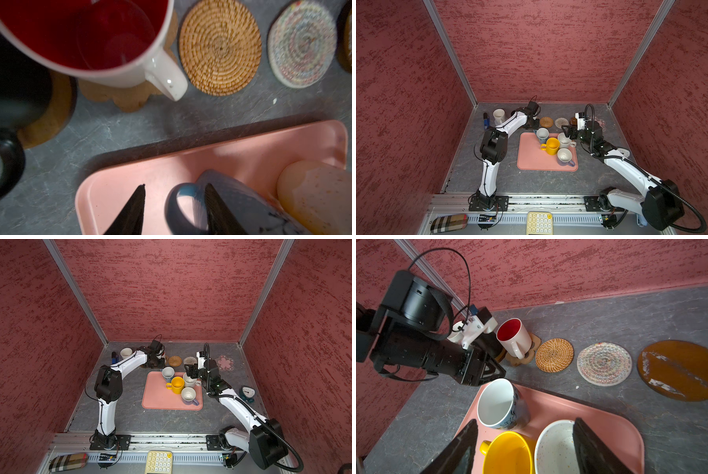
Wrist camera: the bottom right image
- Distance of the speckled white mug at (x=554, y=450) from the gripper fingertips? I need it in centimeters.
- about 19.0 cm
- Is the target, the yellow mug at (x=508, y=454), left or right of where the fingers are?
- left
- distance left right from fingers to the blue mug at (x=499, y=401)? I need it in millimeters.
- left: 47 mm
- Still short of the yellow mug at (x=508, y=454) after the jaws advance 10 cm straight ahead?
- nope
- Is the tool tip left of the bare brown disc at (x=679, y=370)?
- yep
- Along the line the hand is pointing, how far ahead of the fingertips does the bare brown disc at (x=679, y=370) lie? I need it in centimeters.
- about 12.8 cm
